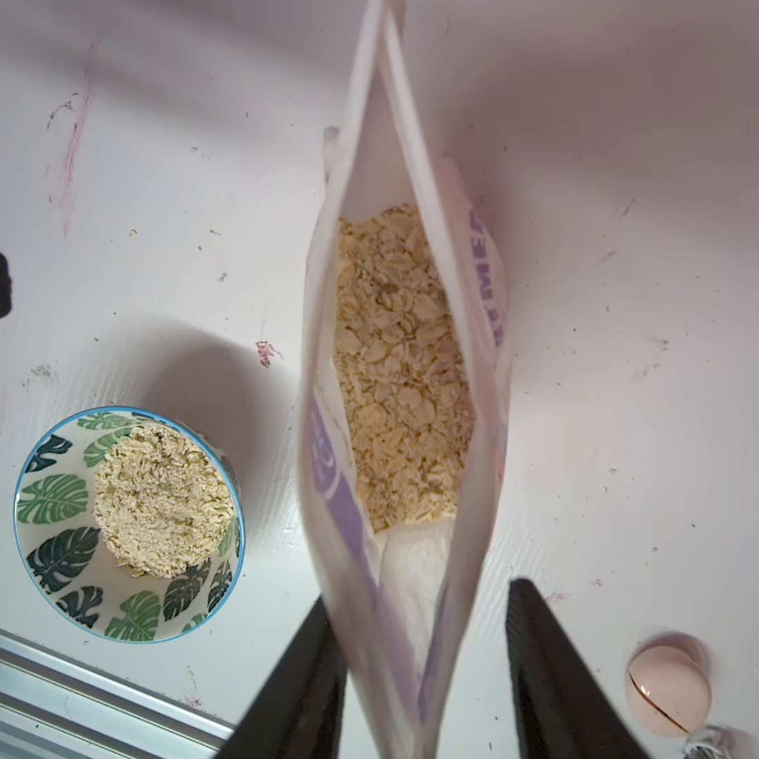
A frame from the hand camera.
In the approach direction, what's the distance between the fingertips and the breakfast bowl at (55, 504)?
Approximately 12.8 centimeters
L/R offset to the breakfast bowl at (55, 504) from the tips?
Left: 20.5 centimeters
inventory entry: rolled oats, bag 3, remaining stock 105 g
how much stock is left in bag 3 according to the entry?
105 g
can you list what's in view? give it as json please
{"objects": ["open bag of oats", "bowl with oats in it", "round pinkish object with a dark line across it", "shiny silvery object at the edge", "dark gripper fingers", "white marked surface"]}
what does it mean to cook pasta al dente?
cooked but still firm to the bite
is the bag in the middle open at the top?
yes, it's open and you can see right inside it.
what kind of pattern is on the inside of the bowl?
it has a green leaf pattern on a white background.
